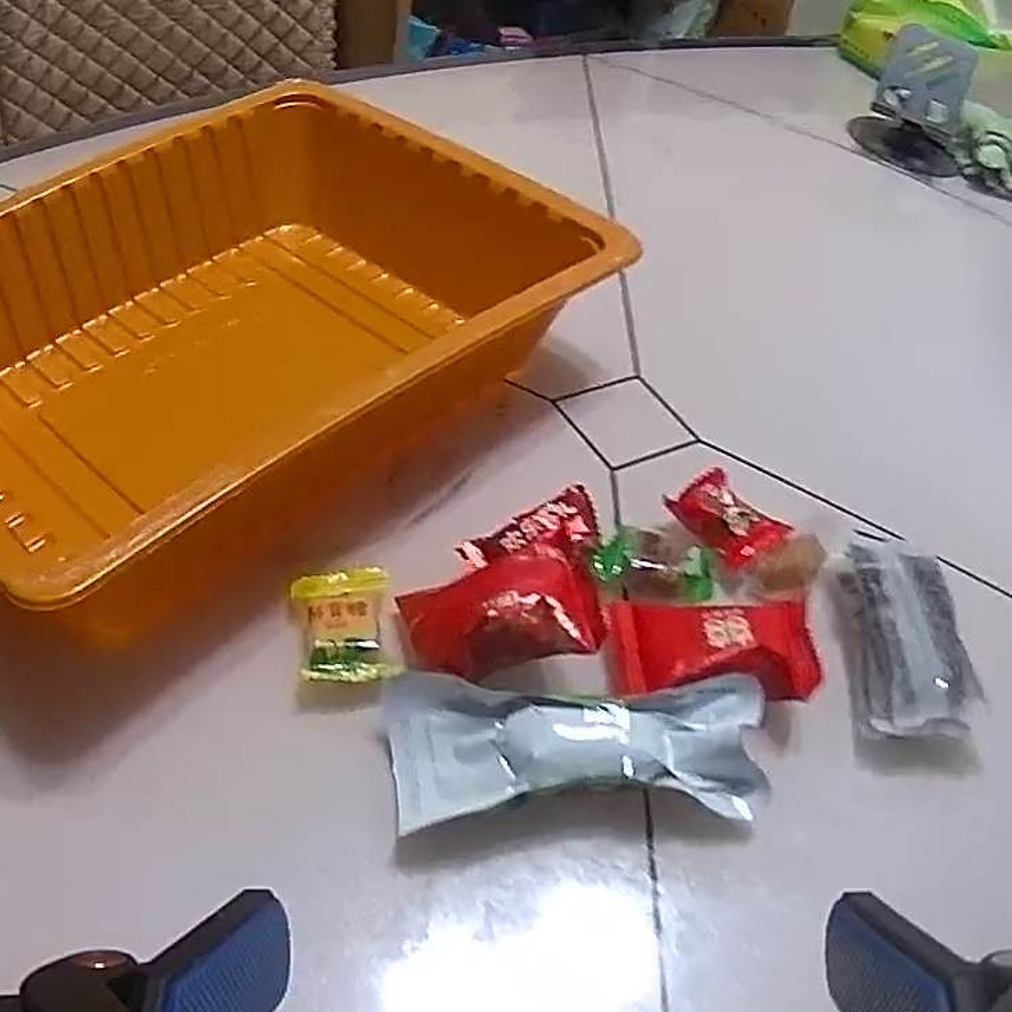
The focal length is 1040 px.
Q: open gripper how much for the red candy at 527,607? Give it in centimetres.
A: Roughly 3.2 centimetres.
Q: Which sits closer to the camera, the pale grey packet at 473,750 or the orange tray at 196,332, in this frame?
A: The pale grey packet is nearer.
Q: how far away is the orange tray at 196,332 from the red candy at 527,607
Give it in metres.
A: They're about 0.226 metres apart.
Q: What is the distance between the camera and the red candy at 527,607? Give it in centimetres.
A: Roughly 30.7 centimetres.
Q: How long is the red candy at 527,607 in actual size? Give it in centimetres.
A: Looks like 6.1 centimetres.
